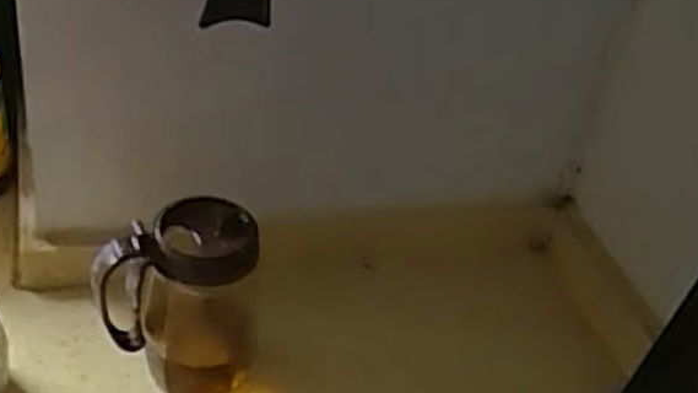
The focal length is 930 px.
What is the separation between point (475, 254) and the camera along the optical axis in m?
0.81

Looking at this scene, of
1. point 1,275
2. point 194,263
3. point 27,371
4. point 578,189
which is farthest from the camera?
point 578,189

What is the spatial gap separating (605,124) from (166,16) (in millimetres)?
397

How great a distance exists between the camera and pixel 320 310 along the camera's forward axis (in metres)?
0.73

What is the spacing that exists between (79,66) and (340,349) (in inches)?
11.19

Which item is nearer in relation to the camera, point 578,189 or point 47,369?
point 47,369

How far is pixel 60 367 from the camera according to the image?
2.210 feet

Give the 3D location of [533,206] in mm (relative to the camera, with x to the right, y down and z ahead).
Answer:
(160, 9, 824)

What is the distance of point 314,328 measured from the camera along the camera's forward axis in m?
0.72

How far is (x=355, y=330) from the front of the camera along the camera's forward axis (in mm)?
733

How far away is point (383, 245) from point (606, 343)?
19.8 cm

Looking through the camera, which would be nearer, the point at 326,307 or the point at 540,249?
the point at 326,307

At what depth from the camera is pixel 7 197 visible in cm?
81.0

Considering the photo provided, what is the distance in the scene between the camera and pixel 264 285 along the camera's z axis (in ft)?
2.35

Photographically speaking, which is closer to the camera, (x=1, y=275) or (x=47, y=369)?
(x=47, y=369)

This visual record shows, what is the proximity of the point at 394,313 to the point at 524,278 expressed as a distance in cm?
12.2

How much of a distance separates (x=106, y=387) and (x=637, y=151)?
477 millimetres

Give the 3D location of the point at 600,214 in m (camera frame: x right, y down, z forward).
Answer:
(0.220, 0.016, 0.833)

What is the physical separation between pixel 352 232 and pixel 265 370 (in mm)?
153

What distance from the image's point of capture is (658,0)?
756 mm

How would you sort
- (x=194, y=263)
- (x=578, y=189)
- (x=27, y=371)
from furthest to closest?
(x=578, y=189) > (x=27, y=371) > (x=194, y=263)

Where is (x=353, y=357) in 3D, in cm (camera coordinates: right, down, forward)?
(0.4, 12.3, 71.2)

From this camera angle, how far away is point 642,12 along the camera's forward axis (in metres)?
0.77
